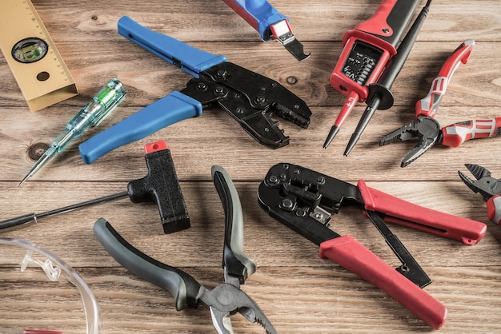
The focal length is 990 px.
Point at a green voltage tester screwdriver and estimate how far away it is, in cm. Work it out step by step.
Position in the image: (83, 121)
Endpoints: (19, 183), (122, 84)
Span in pixels = sqrt((122 - 19)^2 + (183 - 84)^2) = 143 px
True span: about 13.5 cm
Depth = focal length * true span / span in pixels = 990 * 13.5 / 143 = 93.5 cm
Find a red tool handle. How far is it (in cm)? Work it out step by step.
Position in the image: (421, 216)
Endpoints: (362, 196), (482, 237)
Span in pixels = sqrt((482 - 362)^2 + (237 - 196)^2) = 127 px
True span: about 11.0 cm
Depth = focal length * true span / span in pixels = 990 * 11.0 / 127 = 85.7 cm
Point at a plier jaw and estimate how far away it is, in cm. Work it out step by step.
Position in the image: (418, 132)
Endpoints: (379, 145), (439, 127)
Span in pixels = sqrt((439 - 379)^2 + (145 - 127)^2) = 63 px
True span: about 5.9 cm
Depth = focal length * true span / span in pixels = 990 * 5.9 / 63 = 92.7 cm
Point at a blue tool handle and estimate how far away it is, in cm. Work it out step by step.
Position in the image: (141, 125)
Endpoints: (80, 153), (197, 101)
Span in pixels = sqrt((197 - 80)^2 + (153 - 101)^2) = 128 px
True span: about 12.0 cm
Depth = focal length * true span / span in pixels = 990 * 12.0 / 128 = 92.8 cm
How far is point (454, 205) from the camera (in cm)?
89.3
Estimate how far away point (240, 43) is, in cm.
101.7
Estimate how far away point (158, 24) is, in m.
1.03
